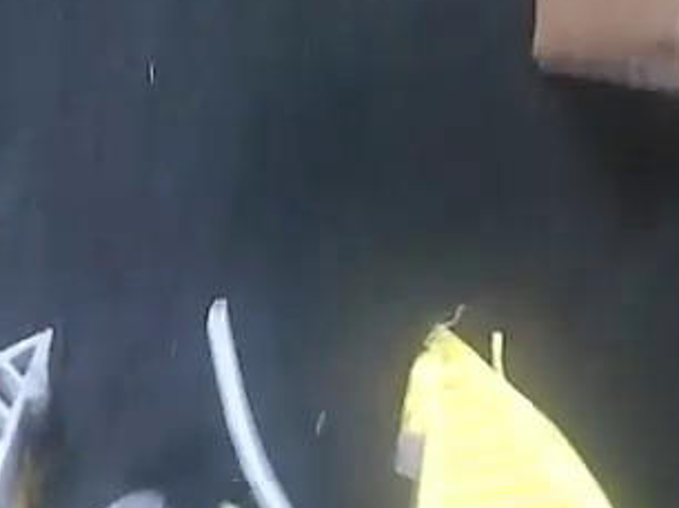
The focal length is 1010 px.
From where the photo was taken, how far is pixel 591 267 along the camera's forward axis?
202 millimetres

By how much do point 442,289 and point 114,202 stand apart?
0.065 metres

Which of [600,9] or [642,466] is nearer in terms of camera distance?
[600,9]

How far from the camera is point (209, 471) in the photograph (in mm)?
196

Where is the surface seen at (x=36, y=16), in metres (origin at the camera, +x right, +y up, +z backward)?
(-0.054, 0.043, -0.175)

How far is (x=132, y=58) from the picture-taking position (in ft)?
0.589

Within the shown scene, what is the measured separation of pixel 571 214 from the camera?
7.86 inches

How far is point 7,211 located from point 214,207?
3.9cm

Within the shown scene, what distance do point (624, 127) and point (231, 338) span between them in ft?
0.272

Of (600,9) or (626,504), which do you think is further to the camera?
(626,504)

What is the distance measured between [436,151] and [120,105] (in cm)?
5.9

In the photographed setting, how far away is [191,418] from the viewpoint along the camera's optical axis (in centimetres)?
19.3

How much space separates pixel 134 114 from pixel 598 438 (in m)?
0.110

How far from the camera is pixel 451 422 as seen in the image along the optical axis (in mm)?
117

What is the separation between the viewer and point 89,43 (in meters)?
0.178

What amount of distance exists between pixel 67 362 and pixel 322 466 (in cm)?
5.4

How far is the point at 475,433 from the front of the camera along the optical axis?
0.115 metres

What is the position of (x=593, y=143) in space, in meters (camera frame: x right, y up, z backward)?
(0.046, 0.021, -0.198)

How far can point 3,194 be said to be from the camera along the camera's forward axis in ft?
0.590

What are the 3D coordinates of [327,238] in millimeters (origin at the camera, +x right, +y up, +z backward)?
(-2, 3, -192)
